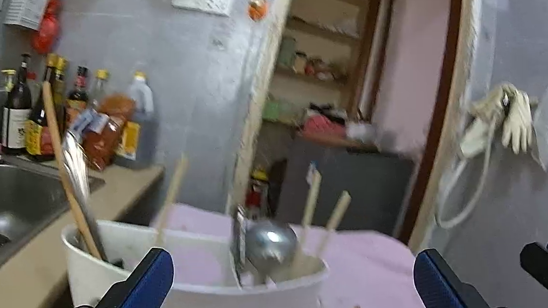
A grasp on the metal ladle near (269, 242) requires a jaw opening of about 4 centimeters.
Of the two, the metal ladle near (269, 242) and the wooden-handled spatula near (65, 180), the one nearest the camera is the wooden-handled spatula.
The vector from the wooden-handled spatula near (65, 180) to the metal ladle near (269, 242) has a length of 16 centimeters.
